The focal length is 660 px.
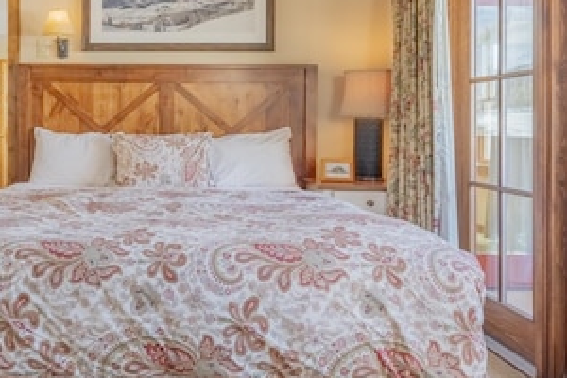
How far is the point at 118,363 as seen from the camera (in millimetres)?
1619

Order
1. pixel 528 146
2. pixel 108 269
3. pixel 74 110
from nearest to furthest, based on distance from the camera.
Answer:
1. pixel 108 269
2. pixel 528 146
3. pixel 74 110

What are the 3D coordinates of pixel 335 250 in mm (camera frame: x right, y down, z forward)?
(130, 165, 1802)

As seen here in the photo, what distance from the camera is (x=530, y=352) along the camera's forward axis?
3.09m

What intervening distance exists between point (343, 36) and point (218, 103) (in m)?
0.91

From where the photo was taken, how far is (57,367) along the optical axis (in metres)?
1.59

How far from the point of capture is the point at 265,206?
2587mm

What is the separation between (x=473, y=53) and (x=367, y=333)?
89.6 inches

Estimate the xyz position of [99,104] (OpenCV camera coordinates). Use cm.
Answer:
(-119, -54, 414)

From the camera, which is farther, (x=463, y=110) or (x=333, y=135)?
(x=333, y=135)

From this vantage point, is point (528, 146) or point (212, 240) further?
point (528, 146)

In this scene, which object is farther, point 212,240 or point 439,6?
point 439,6

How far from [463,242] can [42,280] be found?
257cm

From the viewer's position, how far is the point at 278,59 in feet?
14.3

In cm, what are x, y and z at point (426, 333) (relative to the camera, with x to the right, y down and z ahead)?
(36, 38, 178)

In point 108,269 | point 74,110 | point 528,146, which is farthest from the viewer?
point 74,110

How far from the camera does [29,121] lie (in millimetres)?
4074

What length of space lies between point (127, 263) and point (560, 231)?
1907 millimetres

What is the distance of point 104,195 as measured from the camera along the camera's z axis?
278 centimetres

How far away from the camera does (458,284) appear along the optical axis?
5.96 ft

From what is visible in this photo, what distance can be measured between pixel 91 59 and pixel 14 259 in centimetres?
284

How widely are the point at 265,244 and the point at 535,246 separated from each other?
1606 millimetres

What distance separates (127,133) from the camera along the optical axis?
163 inches
